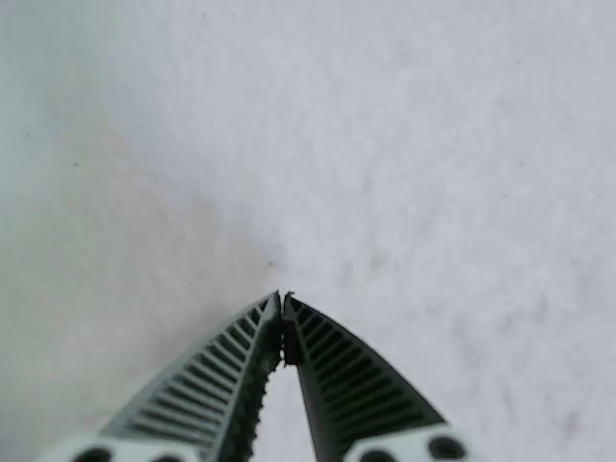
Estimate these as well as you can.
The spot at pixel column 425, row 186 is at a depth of 6 inches.
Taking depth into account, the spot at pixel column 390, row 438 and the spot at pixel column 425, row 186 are 3 inches apart.
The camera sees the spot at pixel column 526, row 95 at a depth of 6 inches.
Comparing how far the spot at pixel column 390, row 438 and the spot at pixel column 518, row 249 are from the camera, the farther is the spot at pixel column 518, row 249.
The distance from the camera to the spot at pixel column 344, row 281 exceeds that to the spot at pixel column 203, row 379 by 2 inches.
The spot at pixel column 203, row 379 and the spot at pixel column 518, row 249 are 4 inches apart.
